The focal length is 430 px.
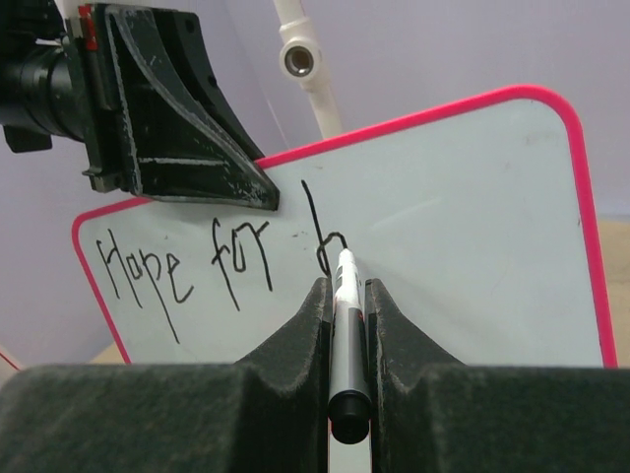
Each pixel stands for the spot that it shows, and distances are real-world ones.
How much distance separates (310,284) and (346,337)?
0.143m

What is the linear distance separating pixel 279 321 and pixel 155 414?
245 mm

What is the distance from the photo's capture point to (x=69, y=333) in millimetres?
730

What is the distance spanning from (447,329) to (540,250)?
65mm

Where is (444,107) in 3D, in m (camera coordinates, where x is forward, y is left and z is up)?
(0.196, -0.061, 0.060)

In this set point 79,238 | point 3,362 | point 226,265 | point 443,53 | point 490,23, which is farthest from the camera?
point 443,53

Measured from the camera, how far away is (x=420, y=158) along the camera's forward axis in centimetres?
20.7

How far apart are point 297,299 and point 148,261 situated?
0.121 meters

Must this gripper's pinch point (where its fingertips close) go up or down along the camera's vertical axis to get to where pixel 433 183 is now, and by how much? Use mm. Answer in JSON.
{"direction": "up", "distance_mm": 54}

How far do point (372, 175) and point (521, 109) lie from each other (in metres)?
0.077

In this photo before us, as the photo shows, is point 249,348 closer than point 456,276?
No

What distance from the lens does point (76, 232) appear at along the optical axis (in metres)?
0.342

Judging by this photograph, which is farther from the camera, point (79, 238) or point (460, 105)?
point (79, 238)

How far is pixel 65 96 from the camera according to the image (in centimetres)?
25.5

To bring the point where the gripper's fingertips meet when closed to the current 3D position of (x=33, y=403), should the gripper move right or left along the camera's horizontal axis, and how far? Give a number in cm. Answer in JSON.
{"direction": "left", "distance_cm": 3.4}

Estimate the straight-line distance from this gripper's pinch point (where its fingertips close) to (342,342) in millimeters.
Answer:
34

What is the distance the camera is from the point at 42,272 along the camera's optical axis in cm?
69.6

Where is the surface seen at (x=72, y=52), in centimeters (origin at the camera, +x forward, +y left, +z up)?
(22.7, 12.1, 9.2)

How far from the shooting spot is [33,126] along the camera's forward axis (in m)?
0.286

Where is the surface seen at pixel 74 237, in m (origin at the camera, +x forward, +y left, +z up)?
(0.344, 0.184, -0.001)

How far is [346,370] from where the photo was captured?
0.099 m

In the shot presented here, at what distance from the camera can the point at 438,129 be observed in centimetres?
19.9

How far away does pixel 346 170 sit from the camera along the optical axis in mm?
226

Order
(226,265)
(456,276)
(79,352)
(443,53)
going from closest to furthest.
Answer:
(456,276) < (226,265) < (443,53) < (79,352)

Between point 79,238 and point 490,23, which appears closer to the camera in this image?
point 79,238

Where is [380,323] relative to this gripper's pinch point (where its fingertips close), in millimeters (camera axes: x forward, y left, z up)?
(-39, -5, 6)

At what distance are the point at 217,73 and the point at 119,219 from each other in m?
0.599
